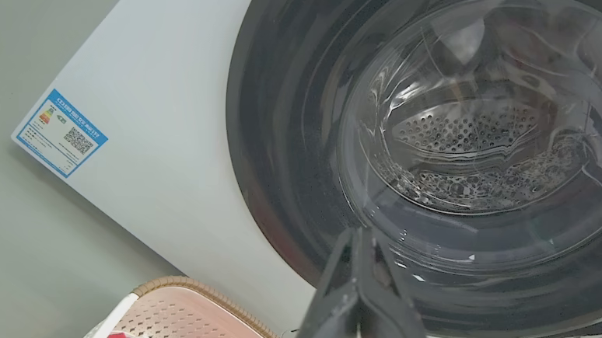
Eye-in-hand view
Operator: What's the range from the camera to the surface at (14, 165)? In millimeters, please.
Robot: approx. 489 mm
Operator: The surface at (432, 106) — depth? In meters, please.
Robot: approx. 0.390 m
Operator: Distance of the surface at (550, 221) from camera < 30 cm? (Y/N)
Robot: N
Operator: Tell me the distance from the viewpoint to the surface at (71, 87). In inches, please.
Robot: approx. 17.2 in
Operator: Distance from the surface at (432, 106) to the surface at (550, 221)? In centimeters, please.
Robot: approx. 19.3 cm
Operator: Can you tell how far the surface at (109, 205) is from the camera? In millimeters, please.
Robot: approx. 523 mm
